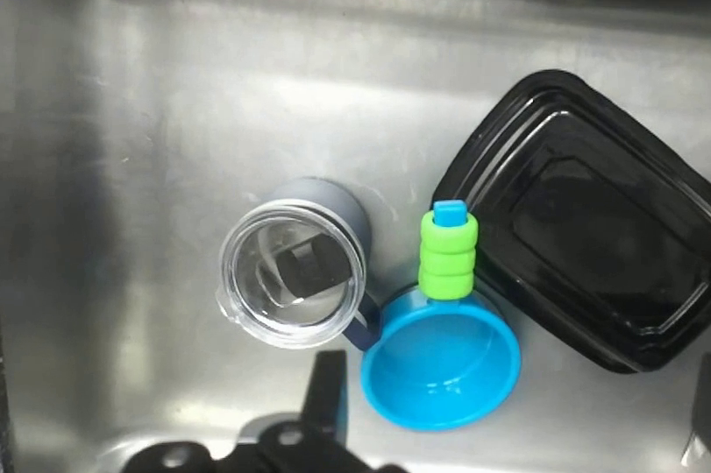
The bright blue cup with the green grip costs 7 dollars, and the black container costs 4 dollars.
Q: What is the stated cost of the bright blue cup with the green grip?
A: The stated cost of the bright blue cup with the green grip is 7 dollars.
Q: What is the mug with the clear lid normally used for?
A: It is normally used for holding and drinking beverages.
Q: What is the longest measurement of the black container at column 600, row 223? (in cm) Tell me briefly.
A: It measures roughly 21.5 centimetres.
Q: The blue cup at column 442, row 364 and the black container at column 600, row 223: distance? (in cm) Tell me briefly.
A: roughly 16.8 centimetres
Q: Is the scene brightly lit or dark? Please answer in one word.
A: Bright.
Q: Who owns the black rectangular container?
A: The photo does not show who owns the black rectangular container, so I cannot tell.
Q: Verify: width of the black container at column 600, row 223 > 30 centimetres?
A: Nope.
